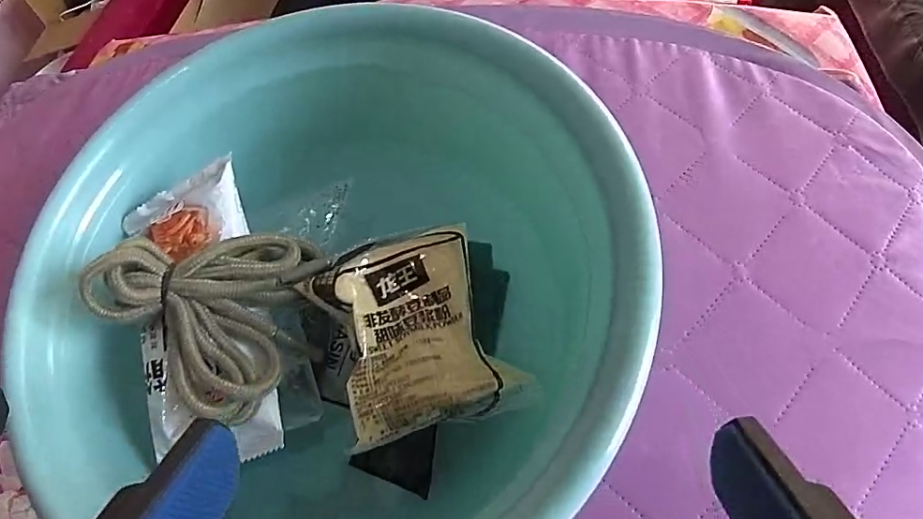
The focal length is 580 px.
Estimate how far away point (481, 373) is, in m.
0.210
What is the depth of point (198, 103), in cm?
26.0
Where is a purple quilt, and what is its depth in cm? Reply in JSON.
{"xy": [841, 302], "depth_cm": 24.8}
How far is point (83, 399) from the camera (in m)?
0.205
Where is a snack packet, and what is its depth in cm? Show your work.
Pixel: (403, 293)
Endpoints: (392, 241), (443, 420)
Span in pixels = √((443 - 392)² + (420 - 241)²) = 186 px
Actual span ≈ 7.2 cm
Depth = focal length · actual span / span in pixels = 580 · 7.2 / 186 = 22.5 cm
